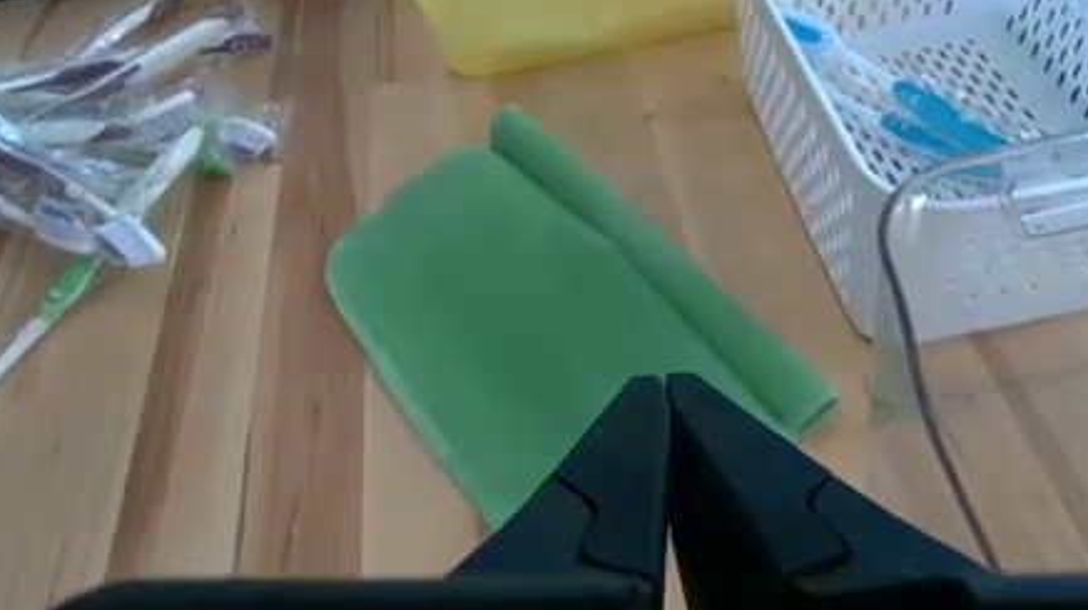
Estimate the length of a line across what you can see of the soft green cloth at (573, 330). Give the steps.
Actual size: about 11.6 cm
Endpoints: (426, 442), (678, 251)
Size in the image = sqrt((678 - 426)^2 + (442 - 251)^2) = 316 px
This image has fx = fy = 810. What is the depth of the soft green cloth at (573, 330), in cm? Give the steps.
Distance from the camera = focal length * actual size / size in the image = 810 * 11.6 / 316 = 29.7 cm
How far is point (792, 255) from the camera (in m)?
0.320
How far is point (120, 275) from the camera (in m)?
0.354
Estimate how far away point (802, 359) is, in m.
0.281
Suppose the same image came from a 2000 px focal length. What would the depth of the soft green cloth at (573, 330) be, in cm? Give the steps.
Distance from the camera = focal length * actual size / size in the image = 2000 * 11.6 / 316 = 73.4 cm
